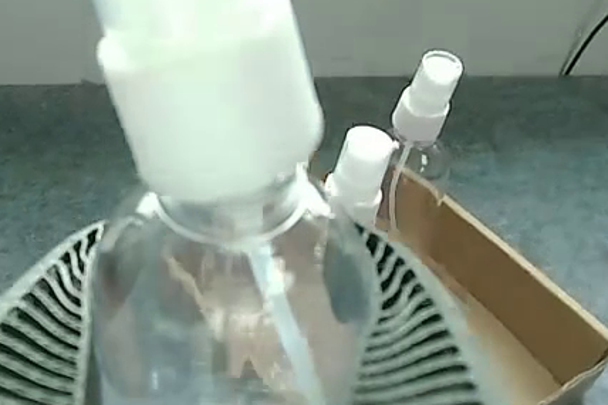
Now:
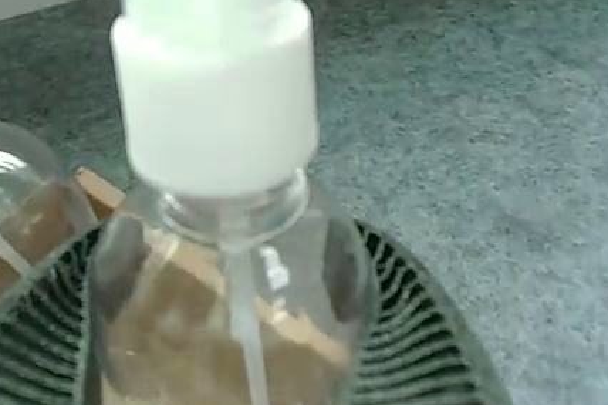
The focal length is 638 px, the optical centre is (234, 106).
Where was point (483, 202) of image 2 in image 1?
[596, 244]
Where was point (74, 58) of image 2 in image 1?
[364, 108]
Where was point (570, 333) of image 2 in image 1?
out of view
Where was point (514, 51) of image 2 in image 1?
out of view
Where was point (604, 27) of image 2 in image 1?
out of view
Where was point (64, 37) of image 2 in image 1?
[358, 95]
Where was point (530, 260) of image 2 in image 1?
out of view
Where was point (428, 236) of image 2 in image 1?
[559, 249]
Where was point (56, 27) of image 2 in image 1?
[354, 88]
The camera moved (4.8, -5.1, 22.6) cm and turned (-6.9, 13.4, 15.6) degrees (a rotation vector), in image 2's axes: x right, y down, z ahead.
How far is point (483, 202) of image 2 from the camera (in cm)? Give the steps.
Match in image 1: (596, 244)
Lens distortion: small
Without the rotation = (596, 244) rotated by (6.9, -13.4, -15.6) degrees = (429, 84)
Parallax in y = 84 - 202 = -118 px
Pixels from centre = 84 - 106 = -22 px
Depth = (focal length × move down - pixels from centre × move ahead) / parallax = (638 × (-5.1) - (-22) × 22.6) / (-118) = (-3253.8 - (-497.2)) / (-118) = -2756.6 / (-118) = 23.4 cm
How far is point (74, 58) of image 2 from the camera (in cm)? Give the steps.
Match in image 1: (364, 108)
Lens distortion: small
Without the rotation = (364, 108) rotated by (6.9, -13.4, -15.6) degrees = (201, 17)
Parallax in x = 201 - 74 = 127 px
Pixels from centre = 201 - 234 = -33 px
Depth = (focal length × move right - pixels from centre × move ahead) / parallax = (638 × 4.8 - (-33) × 22.6) / 127 = (3062.4 - (-745.8)) / 127 = 3808.2 / 127 = 30.0 cm
